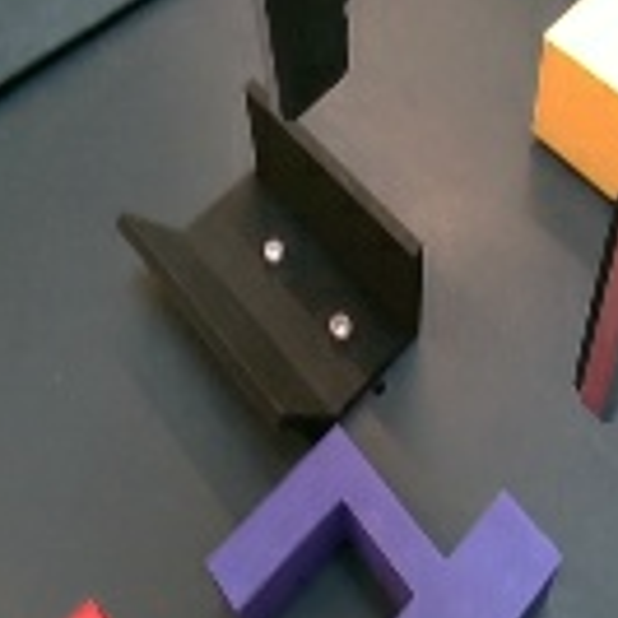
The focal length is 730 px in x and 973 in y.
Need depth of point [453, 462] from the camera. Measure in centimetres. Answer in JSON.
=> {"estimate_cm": 31.9}
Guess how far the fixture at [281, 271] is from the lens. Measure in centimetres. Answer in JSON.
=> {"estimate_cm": 37.3}
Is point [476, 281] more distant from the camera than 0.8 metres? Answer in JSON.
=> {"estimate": false}
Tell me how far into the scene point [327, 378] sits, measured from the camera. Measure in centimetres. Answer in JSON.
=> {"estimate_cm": 34.0}
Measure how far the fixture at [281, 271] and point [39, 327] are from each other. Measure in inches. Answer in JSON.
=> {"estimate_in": 4.8}
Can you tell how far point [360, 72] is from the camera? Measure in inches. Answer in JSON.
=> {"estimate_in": 17.6}
